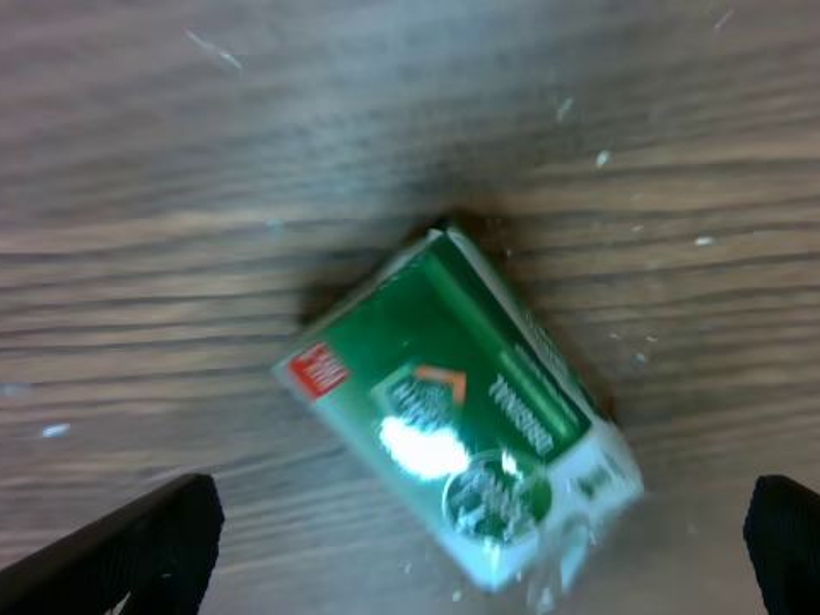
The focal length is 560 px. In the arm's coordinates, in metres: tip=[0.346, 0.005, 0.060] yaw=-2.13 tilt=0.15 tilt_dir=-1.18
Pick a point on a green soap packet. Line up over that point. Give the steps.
Green soap packet: at (429, 369)
Where the gripper would land: (461, 405)
Offset right in the image ≈ -0.007 m
Offset up in the image ≈ 0.010 m
Image right, in the arm's axes = (cos(yaw), sin(yaw)) = (cos(-2.13), sin(-2.13)) = (-0.531, -0.848)
Image up, in the arm's axes = (-sin(yaw), cos(yaw)) = (0.848, -0.531)
Move = offset right * image right + offset up * image up = -0.007 * (-0.531, -0.848) + 0.010 * (0.848, -0.531) = (0.012, 0.001) m
Target = tip + move = (0.346, 0.005) + (0.012, 0.001) = (0.358, 0.006) m
Distance to move = sqrt(0.012^2 + 0.001^2) = 0.012 m
Lined up before moving (within 0.02 m)? 0.012 < 0.02, so yes
